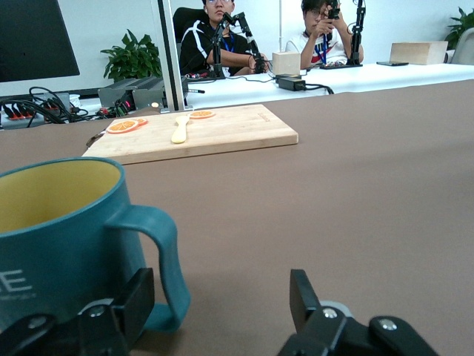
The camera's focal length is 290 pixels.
### If I'm looking through this camera, how far away is the cup at (59,237)? Roughly is fine.
117 mm

### Give a pixel on the board, and its distance along the optical axis in mm.
(222,130), 495 mm

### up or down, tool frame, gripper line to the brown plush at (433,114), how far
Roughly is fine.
I can't see the brown plush here.

